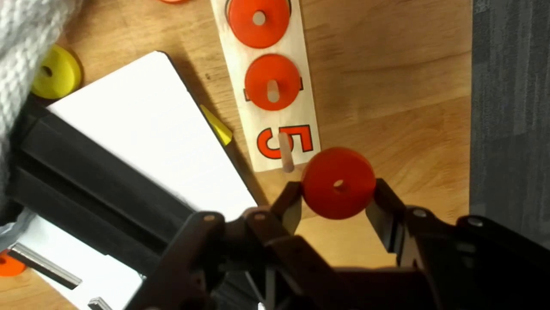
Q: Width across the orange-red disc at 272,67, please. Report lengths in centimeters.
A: The orange-red disc at 272,67 is approximately 3.6 centimeters in width.
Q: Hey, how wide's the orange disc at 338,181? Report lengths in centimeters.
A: The span of the orange disc at 338,181 from edge to edge is 3.5 centimeters.
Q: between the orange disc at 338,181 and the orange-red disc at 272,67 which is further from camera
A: Depth comparison of the orange disc at 338,181 and the orange-red disc at 272,67: the farther is the orange-red disc.
